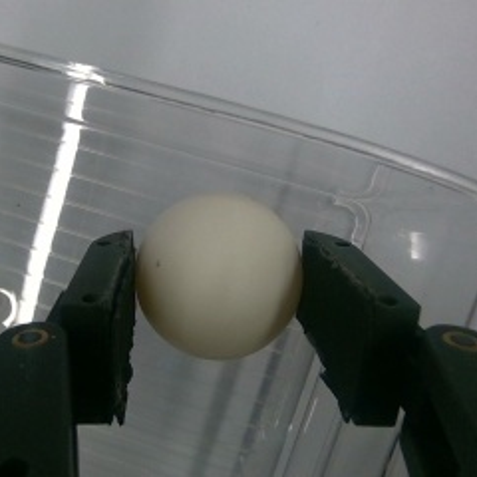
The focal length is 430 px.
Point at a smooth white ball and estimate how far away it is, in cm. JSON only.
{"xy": [219, 275], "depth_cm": 8.8}
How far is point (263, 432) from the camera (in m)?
0.162
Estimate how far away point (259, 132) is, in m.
0.151
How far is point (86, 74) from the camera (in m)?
0.154
